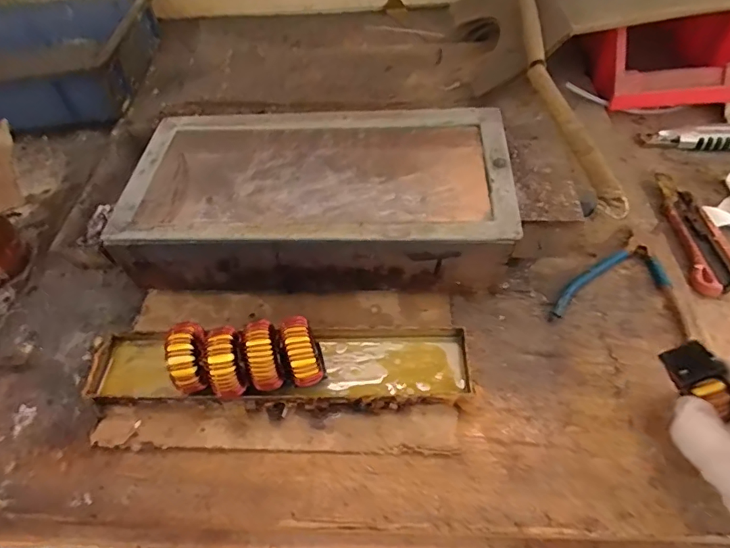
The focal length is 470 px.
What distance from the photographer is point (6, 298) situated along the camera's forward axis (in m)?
0.495

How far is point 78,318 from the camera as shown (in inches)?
17.61

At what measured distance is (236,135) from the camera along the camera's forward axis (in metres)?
0.456

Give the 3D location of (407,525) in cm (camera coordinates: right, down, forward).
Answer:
(2.9, 17.1, 32.1)

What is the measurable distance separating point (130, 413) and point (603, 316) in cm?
40.3

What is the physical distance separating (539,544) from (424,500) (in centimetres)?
8.2

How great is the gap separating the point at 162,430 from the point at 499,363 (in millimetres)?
272

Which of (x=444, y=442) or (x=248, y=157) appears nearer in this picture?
(x=444, y=442)

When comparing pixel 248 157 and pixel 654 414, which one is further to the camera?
pixel 248 157

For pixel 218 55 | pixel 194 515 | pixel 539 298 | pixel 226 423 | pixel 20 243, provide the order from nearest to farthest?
pixel 194 515
pixel 226 423
pixel 539 298
pixel 20 243
pixel 218 55

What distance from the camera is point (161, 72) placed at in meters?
0.696

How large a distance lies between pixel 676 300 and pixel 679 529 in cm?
18.0

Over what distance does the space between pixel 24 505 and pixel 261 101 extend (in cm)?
50.1

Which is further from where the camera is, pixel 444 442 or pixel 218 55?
pixel 218 55

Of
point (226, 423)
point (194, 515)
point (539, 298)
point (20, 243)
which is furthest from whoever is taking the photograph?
point (20, 243)

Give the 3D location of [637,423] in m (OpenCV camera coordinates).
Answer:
(0.201, 0.110, 0.348)

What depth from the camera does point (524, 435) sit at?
0.349 meters

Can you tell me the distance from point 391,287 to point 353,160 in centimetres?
12.0

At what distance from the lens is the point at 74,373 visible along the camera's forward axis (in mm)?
413

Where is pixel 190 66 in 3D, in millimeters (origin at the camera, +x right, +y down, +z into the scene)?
(-262, -311, 709)

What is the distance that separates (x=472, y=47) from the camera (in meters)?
0.686

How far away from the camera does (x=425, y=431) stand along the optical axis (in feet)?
1.153

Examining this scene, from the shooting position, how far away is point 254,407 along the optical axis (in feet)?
1.210
